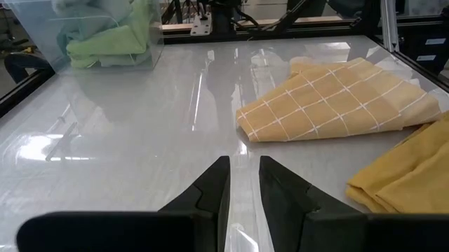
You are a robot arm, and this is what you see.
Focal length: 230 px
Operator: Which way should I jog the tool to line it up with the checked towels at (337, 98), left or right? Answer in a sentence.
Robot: To reach the checked towels at (337, 98), the hand has to go right.
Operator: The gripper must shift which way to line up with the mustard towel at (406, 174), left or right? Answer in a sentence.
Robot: To center on the mustard towel at (406, 174), the arm must translate right.
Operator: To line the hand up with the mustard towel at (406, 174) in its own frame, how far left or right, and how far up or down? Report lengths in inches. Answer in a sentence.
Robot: The in-plane displacement from the gripper axis to the mustard towel at (406, 174) amounts to 6.7 inches to the right and 2.6 inches down.
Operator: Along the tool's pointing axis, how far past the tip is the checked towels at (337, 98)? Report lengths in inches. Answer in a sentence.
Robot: In the pointing direction, the distance still to close between the jaws and the checked towels at (337, 98) is 7.7 inches.
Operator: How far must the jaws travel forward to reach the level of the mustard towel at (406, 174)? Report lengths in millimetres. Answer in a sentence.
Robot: To be level with the mustard towel at (406, 174), the gripper must still advance 101 millimetres.
